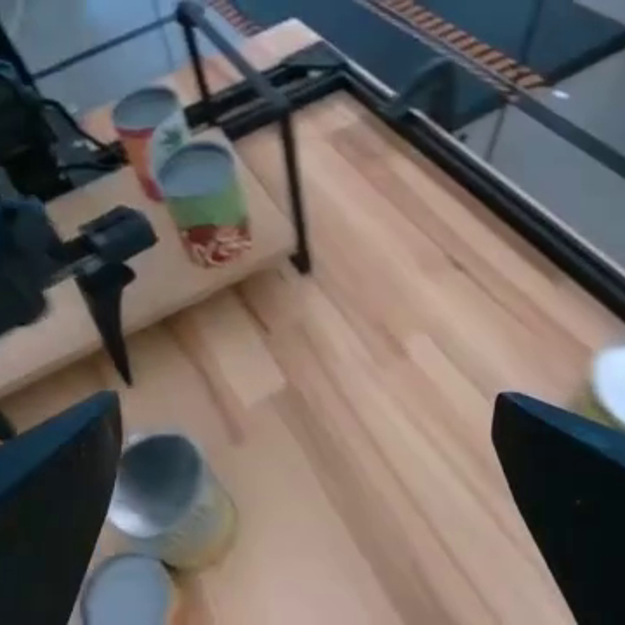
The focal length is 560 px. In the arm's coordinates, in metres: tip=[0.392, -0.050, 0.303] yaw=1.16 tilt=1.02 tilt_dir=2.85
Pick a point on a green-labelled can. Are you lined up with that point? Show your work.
Green-labelled can: pixel (200, 183)
Going straight down, the gripper lands: below the image
Gap right in the image ≈ -0.092 m
Gap up in the image ≈ 0.291 m
Image right, in the arm's axes = (cos(yaw), sin(yaw)) = (cos(1.16), sin(1.16)) = (0.399, 0.917)
Image up, in the arm's axes = (-sin(yaw), cos(yaw)) = (-0.917, 0.399)
Move = gap right * image right + gap up * image up = -0.092 * (0.399, 0.917) + 0.291 * (-0.917, 0.399) = (-0.304, 0.032) m
New position = tip + move = (0.392, -0.050) + (-0.304, 0.032) = (0.088, -0.018) m
Distance to move = sqrt((-0.304)^2 + 0.032^2) = 0.306 m
Lined up (within 0.02 m)? 0.306 >= 0.02, so no
